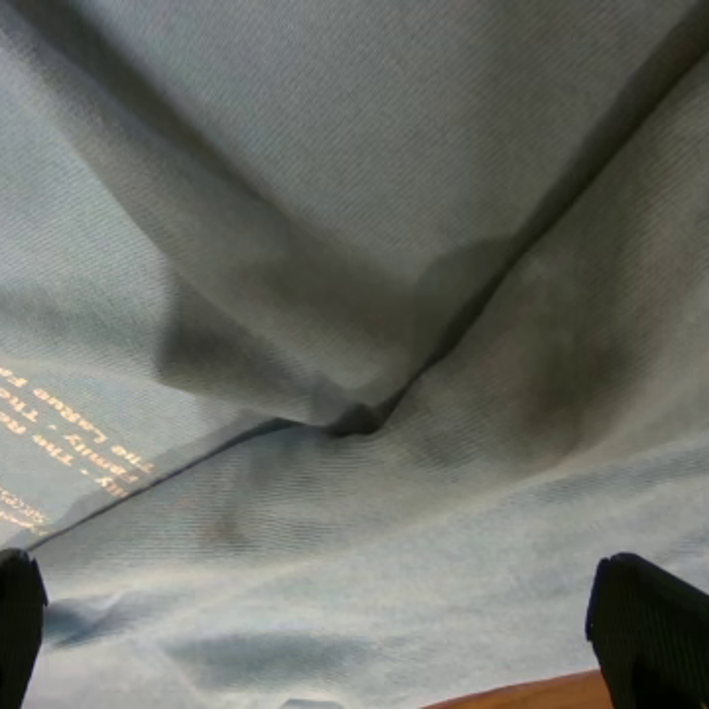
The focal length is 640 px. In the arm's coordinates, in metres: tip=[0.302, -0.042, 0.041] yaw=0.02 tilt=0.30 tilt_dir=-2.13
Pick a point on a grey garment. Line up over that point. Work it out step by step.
Grey garment: pixel (467, 274)
Spot straight below the gripper: (346, 424)
Error right in the image ≈ 0.019 m
Error up in the image ≈ 0.026 m
Image right, in the arm's axes = (cos(yaw), sin(yaw)) = (cos(0.02), sin(0.02)) = (1.000, 0.020)
Image up, in the arm's axes = (-sin(yaw), cos(yaw)) = (-0.020, 1.000)
Move = error right * image right + error up * image up = 0.019 * (1.000, 0.020) + 0.026 * (-0.020, 1.000) = (0.018, 0.026) m
New position = tip + move = (0.302, -0.042) + (0.018, 0.026) = (0.320, -0.016) m
Length of the move = sqrt(0.018^2 + 0.026^2) = 0.032 m
Lined up before the move (within 0.02 m)? 0.032 >= 0.02, so no
